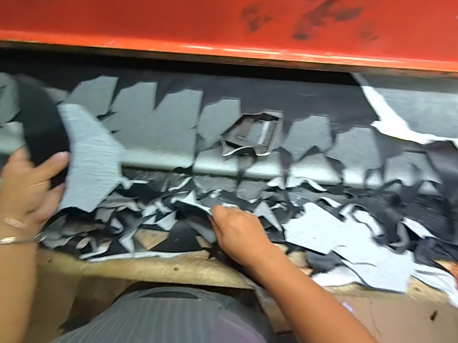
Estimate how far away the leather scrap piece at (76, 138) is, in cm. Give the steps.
Edges: (14, 76), (96, 207)
True size ~ 24.3 cm
Size in pixels = sqrt((96 - 14)**2 + (207 - 76)**2) = 155 px
Focal length ~ 210 px
Depth = focal length * true size / size in pixels = 210 * 24.3 / 155 = 32.9 cm
